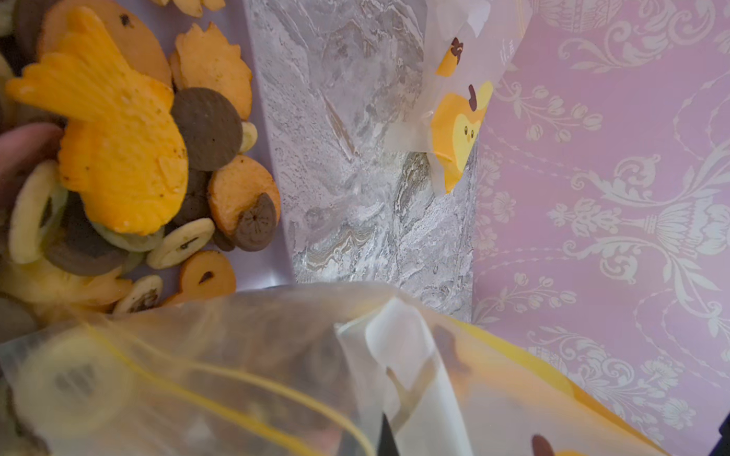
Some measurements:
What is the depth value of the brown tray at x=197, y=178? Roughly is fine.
I can't spot any brown tray.
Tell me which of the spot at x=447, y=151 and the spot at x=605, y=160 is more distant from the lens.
the spot at x=605, y=160
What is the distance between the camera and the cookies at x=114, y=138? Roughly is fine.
10 centimetres
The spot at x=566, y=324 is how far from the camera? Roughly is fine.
60 centimetres
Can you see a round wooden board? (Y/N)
N
